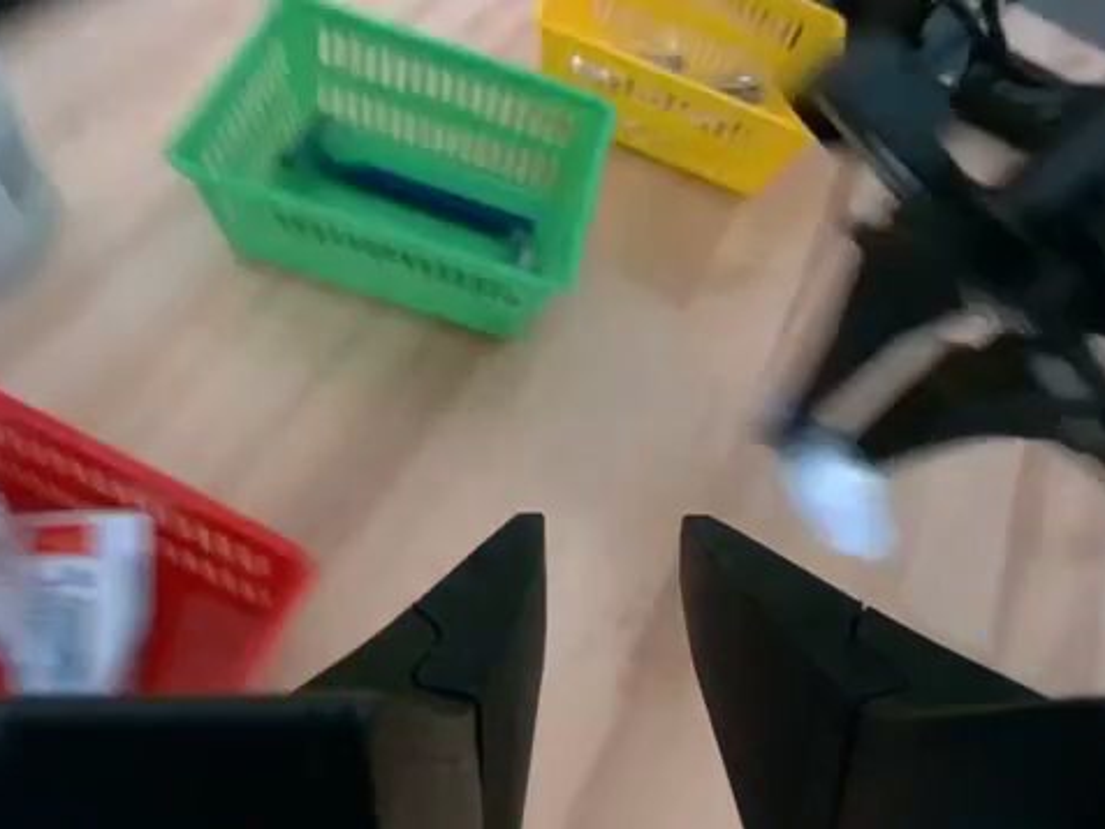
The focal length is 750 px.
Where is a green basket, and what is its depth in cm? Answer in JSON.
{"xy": [427, 112], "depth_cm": 34.1}
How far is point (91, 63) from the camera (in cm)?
34.2
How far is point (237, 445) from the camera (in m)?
0.274
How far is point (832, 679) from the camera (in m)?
0.061
